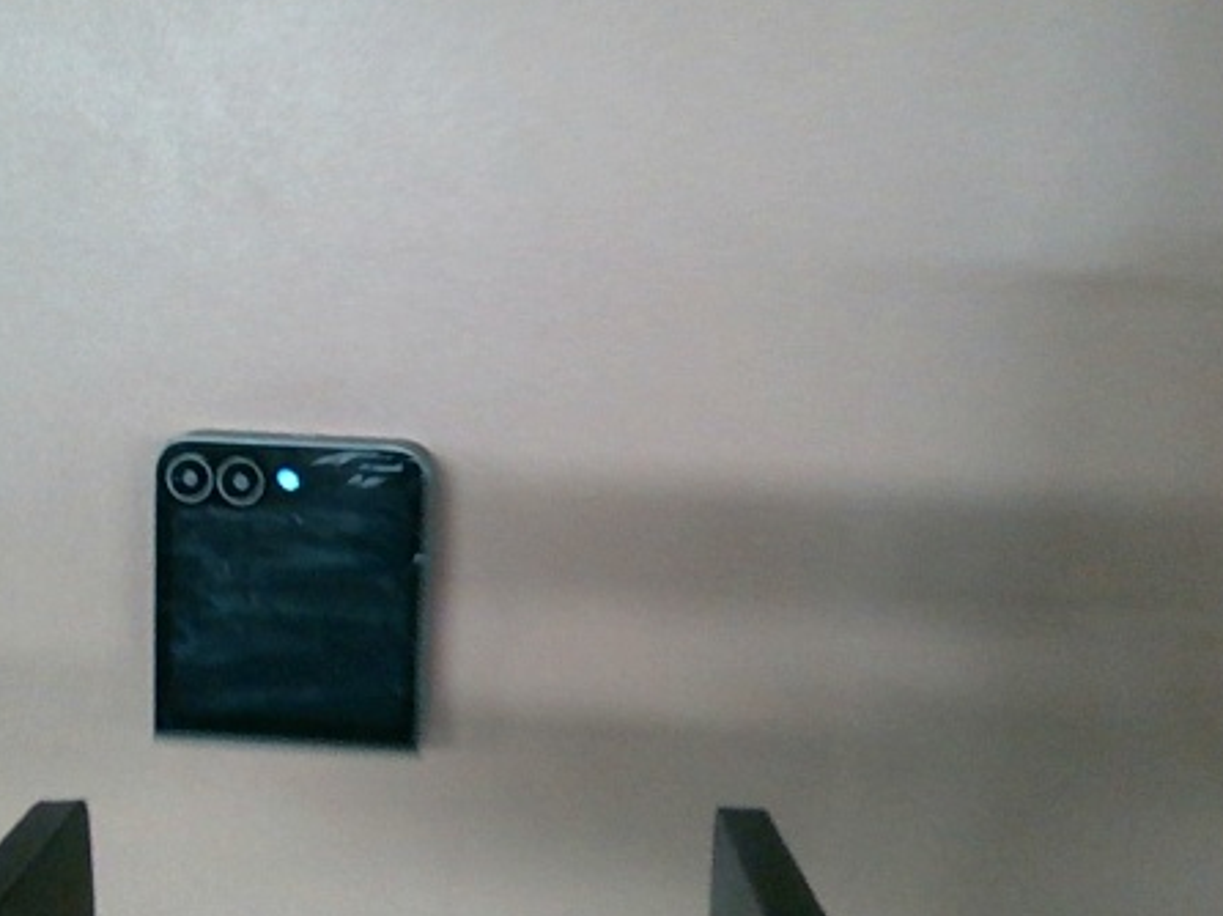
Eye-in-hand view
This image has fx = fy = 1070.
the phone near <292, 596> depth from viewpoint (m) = 0.28
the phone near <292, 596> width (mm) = 73
